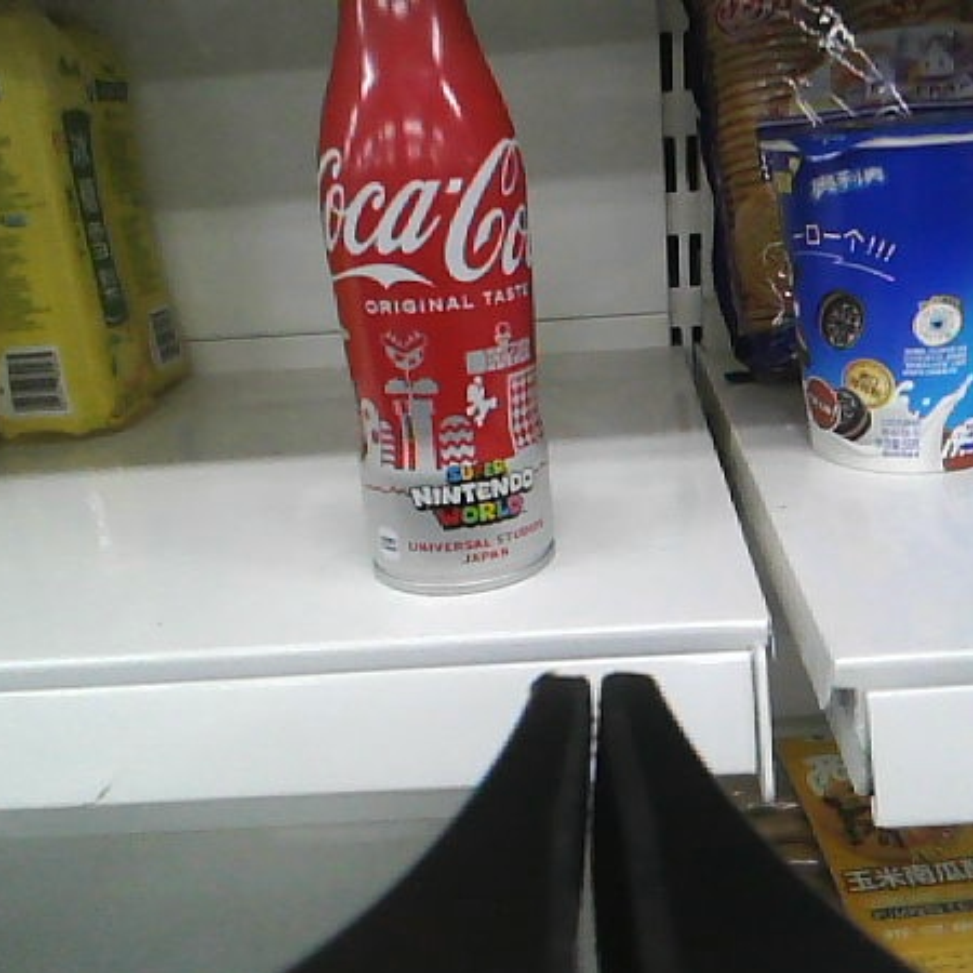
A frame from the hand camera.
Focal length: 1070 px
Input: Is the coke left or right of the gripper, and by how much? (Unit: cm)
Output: 3.9 cm left
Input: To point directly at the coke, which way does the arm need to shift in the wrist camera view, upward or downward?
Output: up
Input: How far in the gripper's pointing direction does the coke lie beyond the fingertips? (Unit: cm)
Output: 15.8 cm
